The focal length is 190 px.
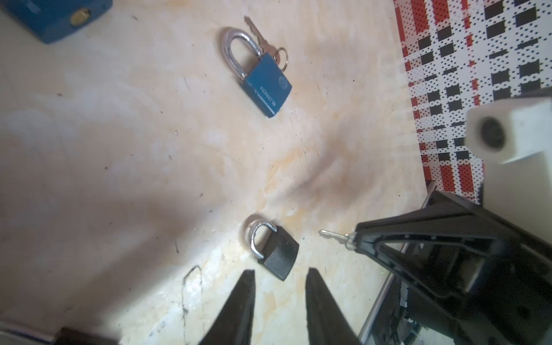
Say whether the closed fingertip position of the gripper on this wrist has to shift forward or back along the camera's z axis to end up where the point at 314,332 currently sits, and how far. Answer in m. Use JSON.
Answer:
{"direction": "back", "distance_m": 0.022}

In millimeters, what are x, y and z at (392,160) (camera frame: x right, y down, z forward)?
(194, -16, 338)

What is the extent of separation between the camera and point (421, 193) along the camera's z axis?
1.425 ft

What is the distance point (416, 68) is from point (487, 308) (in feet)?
1.581

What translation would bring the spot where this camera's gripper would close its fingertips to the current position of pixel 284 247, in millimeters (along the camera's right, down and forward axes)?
(5, 8, 66)

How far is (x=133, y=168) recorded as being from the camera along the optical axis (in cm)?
10.9

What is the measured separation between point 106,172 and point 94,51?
5.9 centimetres

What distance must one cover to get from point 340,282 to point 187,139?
0.216m

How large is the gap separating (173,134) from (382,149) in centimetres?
30.4

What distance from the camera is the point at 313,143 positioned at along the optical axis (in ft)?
0.682

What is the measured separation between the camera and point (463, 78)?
1.314 ft

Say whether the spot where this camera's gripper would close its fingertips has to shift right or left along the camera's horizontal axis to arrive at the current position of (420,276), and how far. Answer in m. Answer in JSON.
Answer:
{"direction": "right", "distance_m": 0.101}

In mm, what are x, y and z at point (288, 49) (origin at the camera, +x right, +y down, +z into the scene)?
(8, -111, 190)

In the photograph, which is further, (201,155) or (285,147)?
(285,147)

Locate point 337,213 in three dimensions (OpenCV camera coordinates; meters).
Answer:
(0.068, 0.047, 0.229)

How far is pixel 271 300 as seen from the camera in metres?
0.164

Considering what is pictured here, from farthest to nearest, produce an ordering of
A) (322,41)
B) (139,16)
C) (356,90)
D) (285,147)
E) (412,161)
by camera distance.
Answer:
(412,161)
(356,90)
(322,41)
(285,147)
(139,16)

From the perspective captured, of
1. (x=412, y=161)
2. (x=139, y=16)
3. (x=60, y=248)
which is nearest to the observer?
(x=60, y=248)

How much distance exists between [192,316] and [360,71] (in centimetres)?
32.0

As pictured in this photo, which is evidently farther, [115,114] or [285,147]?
[285,147]

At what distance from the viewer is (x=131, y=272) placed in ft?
0.348

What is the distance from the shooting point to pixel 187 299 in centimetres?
12.3

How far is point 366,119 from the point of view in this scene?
28.5cm

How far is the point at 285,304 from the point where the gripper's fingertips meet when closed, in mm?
100

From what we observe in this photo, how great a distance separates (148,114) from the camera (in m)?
0.115

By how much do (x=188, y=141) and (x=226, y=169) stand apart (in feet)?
0.102

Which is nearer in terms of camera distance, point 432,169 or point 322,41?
point 322,41
